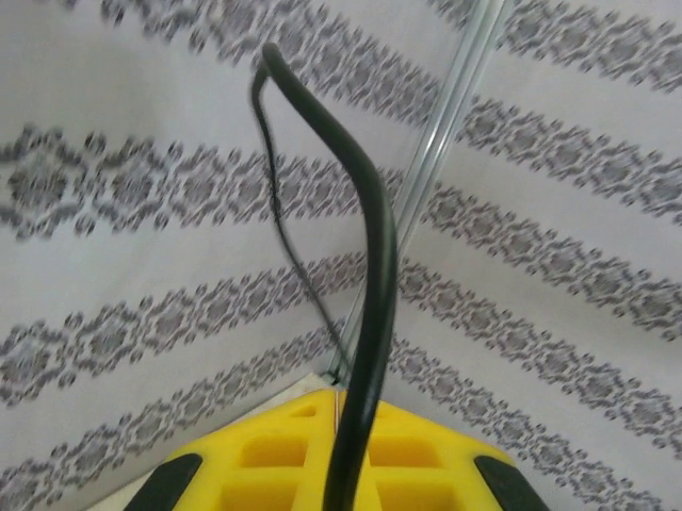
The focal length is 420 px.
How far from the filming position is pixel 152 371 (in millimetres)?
403

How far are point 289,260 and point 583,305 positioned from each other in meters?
0.404

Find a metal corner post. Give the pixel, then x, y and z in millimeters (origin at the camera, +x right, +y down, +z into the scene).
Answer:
[453, 128], at (178, -195, 622)

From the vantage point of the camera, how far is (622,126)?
20.37 inches

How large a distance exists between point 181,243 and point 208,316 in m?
0.105

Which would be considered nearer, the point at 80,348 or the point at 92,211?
the point at 92,211

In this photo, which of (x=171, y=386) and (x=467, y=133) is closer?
(x=171, y=386)

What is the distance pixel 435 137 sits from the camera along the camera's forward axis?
62.9 cm

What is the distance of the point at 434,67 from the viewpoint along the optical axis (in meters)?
0.561

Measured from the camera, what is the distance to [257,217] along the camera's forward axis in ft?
1.391

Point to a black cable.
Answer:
[370, 309]

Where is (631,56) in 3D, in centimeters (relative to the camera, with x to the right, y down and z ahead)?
(36.1, -24.6, 50.4)

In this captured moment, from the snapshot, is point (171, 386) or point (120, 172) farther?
point (171, 386)

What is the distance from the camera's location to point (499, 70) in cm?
58.5

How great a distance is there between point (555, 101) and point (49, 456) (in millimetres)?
684

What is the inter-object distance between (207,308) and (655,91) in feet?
1.890

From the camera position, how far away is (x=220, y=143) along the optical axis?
1.123 feet

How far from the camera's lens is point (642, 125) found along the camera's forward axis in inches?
19.94

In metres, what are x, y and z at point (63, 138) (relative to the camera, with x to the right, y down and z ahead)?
(-0.161, -0.072, 0.247)
